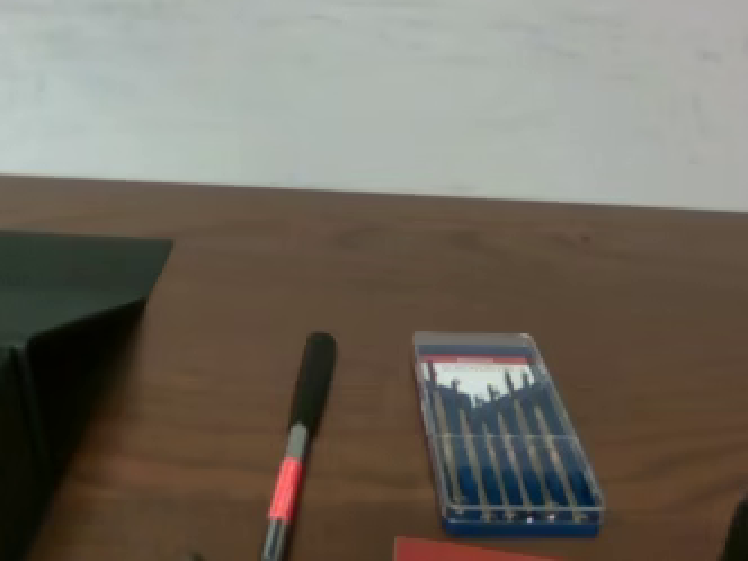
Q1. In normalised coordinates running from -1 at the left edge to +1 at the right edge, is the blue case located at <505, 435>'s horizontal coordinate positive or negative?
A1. Positive.

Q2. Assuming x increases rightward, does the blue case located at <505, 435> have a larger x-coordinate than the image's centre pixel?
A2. Yes.

